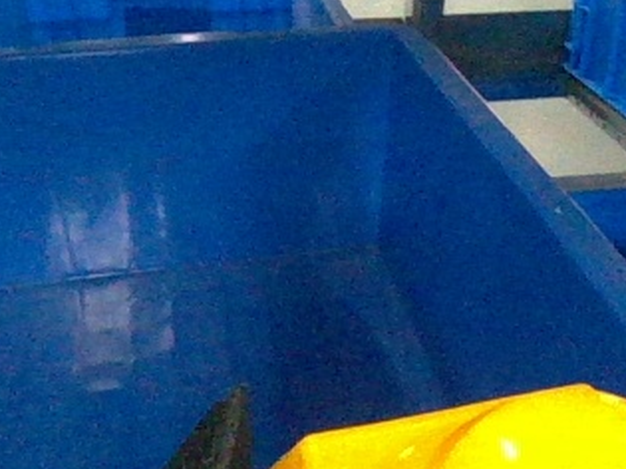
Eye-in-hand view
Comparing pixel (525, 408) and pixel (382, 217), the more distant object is pixel (382, 217).
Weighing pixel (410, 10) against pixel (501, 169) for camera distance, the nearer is pixel (501, 169).
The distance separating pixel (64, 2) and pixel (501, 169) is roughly 712 millimetres.
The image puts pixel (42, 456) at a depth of 453 millimetres.
